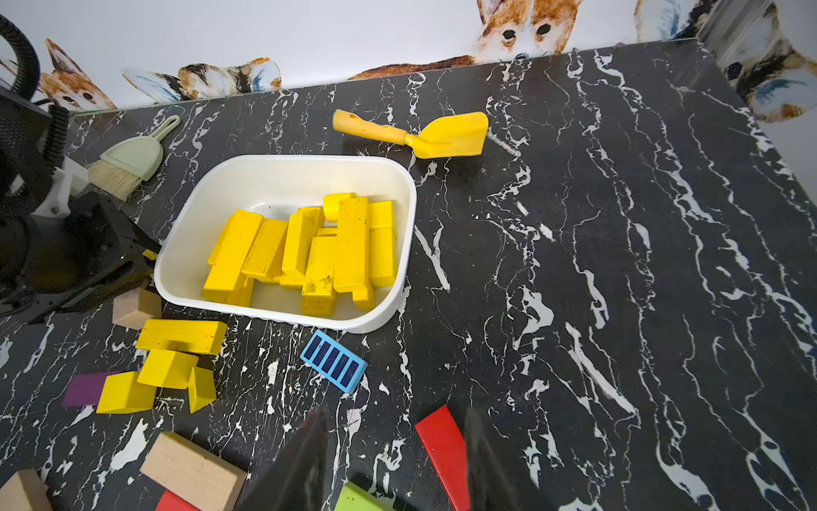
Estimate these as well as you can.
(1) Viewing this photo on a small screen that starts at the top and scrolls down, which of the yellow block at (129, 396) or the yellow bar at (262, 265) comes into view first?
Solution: The yellow bar.
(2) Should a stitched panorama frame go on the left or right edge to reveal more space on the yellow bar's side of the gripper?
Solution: Left.
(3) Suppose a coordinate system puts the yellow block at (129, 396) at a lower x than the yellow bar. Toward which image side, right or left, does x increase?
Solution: Right.
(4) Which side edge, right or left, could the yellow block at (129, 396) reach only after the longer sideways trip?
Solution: Right.
